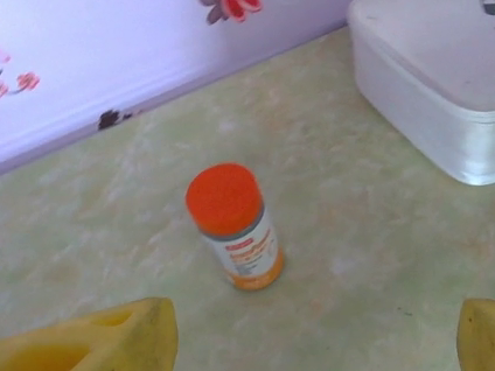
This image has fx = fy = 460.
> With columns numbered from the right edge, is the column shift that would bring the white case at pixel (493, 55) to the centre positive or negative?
positive
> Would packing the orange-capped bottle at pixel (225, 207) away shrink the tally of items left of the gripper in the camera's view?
yes
